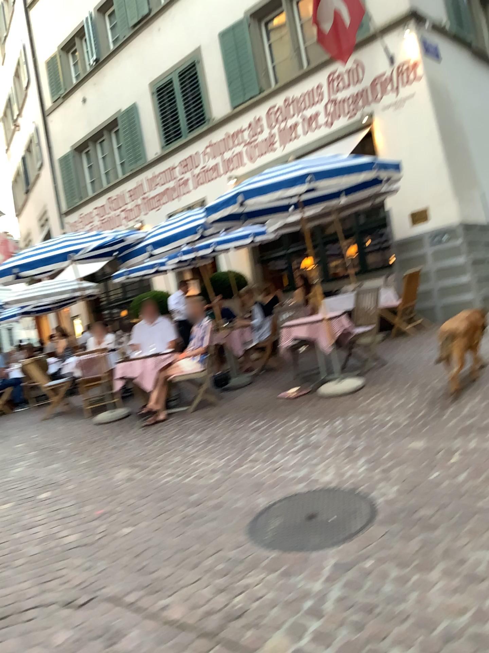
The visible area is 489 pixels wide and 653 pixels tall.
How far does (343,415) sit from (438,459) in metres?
1.40

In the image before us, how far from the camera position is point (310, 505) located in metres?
3.10

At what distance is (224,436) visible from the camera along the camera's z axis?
489 centimetres

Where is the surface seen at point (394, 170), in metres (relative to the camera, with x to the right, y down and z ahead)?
(1.31, -1.28, 4.69)

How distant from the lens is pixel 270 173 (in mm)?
4797

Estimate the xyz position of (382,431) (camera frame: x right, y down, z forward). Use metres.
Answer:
(1.05, 0.84, 4.09)

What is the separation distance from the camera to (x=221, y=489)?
365cm

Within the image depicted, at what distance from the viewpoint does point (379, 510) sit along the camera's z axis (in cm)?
286

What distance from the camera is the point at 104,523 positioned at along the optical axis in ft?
11.7

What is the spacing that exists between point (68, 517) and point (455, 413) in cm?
288

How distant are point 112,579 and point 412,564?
4.99 feet

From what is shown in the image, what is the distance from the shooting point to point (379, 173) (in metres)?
4.53

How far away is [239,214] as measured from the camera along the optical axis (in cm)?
470

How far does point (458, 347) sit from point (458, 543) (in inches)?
86.8

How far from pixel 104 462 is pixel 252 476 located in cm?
175

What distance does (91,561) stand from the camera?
306 centimetres

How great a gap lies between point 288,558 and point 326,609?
467 mm

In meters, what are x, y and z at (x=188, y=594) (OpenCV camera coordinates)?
(-0.25, 1.26, 2.50)
